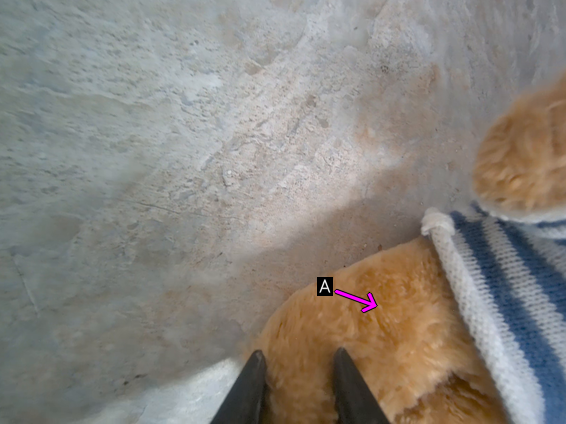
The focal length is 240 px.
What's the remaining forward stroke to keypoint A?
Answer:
0.010 m.
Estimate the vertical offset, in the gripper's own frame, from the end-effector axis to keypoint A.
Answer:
0.018 m up.
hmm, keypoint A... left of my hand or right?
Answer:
Right.
